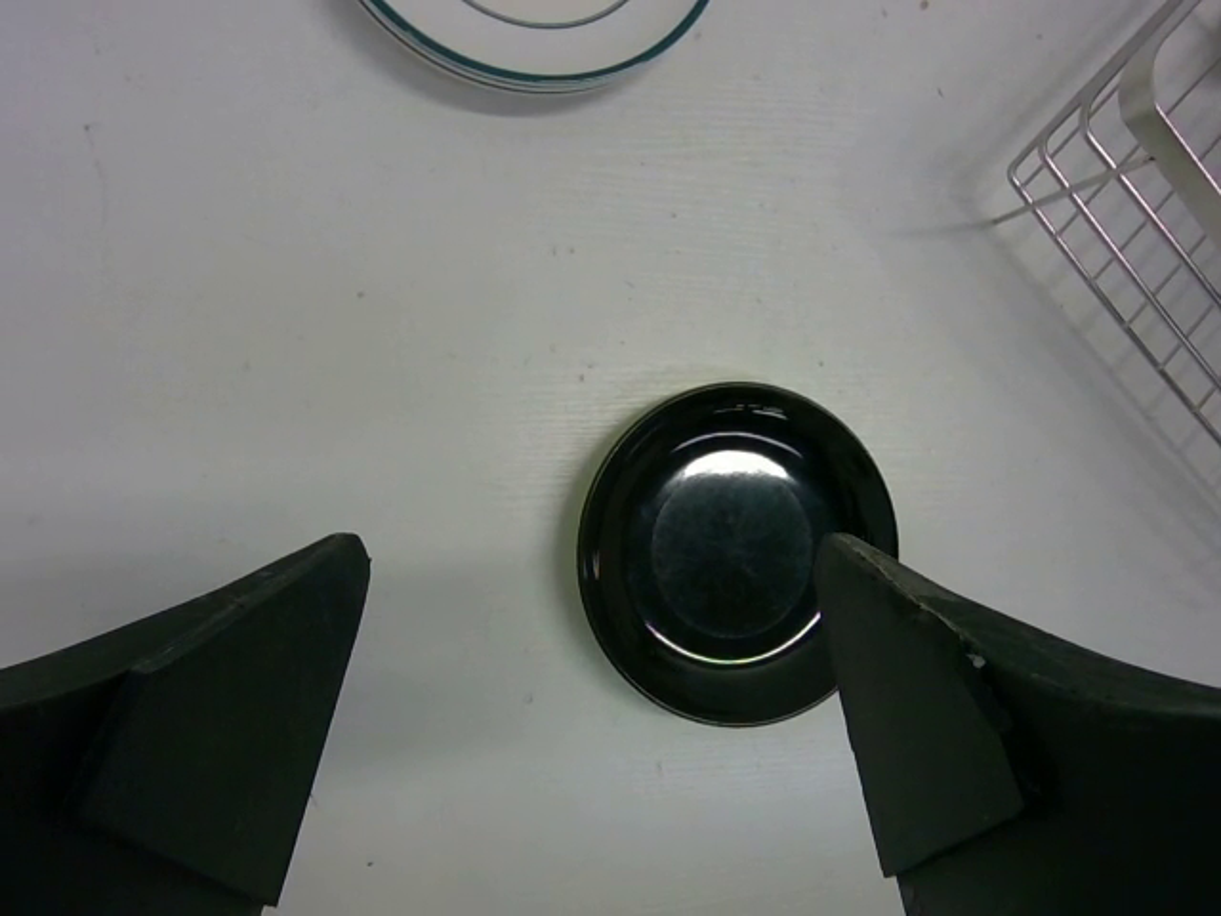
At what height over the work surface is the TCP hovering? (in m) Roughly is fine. About 0.18 meters
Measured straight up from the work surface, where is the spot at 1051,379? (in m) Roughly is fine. About 0.00 meters
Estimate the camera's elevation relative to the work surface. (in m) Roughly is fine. About 0.32 meters
